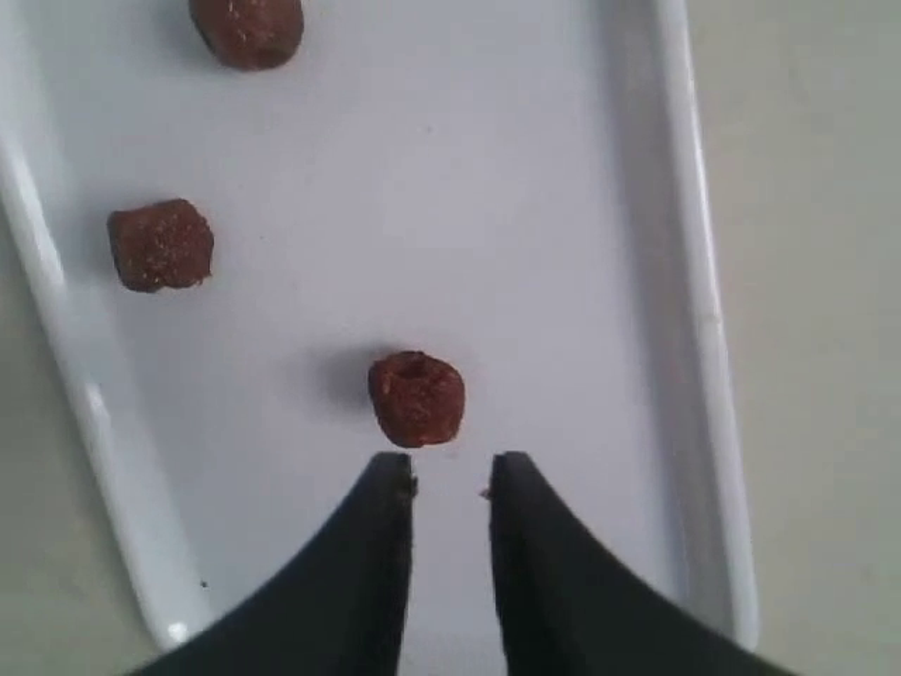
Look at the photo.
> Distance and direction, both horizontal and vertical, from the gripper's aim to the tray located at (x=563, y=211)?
Right: 1.1 inches, up: 1.4 inches
